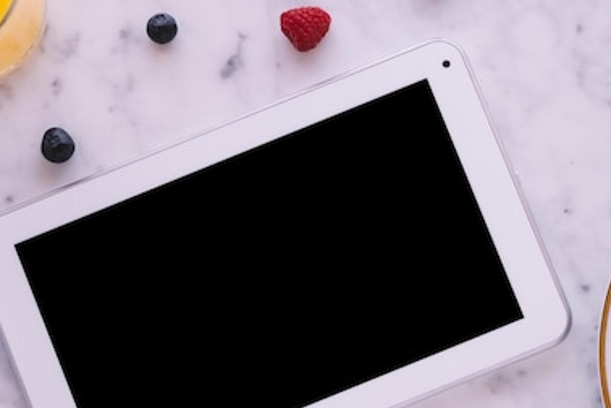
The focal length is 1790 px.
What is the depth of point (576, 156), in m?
0.817
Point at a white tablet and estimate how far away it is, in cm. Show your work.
Position in the image: (267, 284)
Endpoints: (25, 381), (514, 182)
Apparent span = √((514 − 25)² + (381 − 182)²) = 528 px
True span ≈ 23.3 cm
Depth = focal length × true span / apparent span = 1790 × 23.3 / 528 = 79.0 cm
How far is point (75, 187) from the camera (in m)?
0.791
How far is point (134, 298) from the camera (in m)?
0.787
